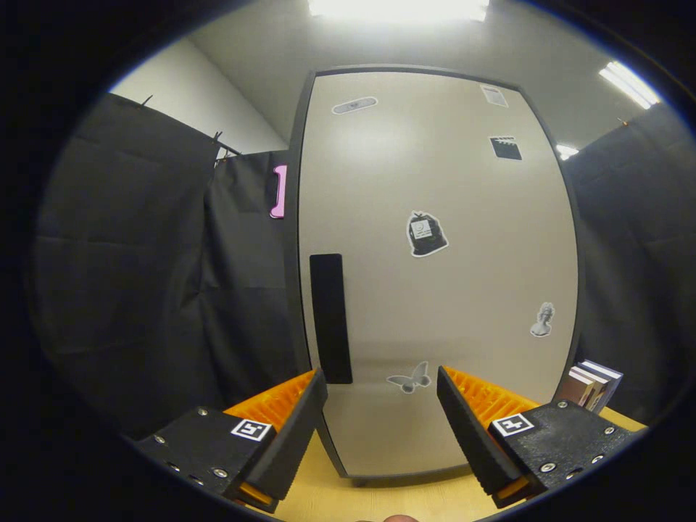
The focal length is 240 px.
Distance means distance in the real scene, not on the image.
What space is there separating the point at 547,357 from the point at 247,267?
3.722 ft

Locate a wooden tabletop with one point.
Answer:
(384, 500)

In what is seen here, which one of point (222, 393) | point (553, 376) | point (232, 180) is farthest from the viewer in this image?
point (232, 180)

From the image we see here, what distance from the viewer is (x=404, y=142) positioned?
0.23 meters

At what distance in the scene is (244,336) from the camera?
1.00 meters

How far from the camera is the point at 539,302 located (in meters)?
0.20

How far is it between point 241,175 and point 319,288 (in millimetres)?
1284

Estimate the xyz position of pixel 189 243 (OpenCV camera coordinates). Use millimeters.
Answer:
(-830, -109, 1034)

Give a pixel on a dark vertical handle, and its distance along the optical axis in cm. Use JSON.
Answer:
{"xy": [330, 317], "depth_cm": 21.5}

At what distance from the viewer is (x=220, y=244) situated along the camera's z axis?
3.592 ft

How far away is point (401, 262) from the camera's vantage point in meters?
0.23

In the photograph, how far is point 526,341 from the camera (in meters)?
0.20

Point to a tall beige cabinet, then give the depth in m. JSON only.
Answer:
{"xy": [435, 275], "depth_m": 0.222}

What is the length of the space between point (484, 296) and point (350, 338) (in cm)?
14.9

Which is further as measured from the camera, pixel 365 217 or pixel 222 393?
pixel 222 393

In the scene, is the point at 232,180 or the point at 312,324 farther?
the point at 232,180

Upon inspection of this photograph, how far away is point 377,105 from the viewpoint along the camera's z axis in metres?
0.23

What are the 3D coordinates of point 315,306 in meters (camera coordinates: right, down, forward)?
(-0.032, 0.048, 0.218)

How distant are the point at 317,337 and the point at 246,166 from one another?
4.368ft

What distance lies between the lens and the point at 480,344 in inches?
8.38
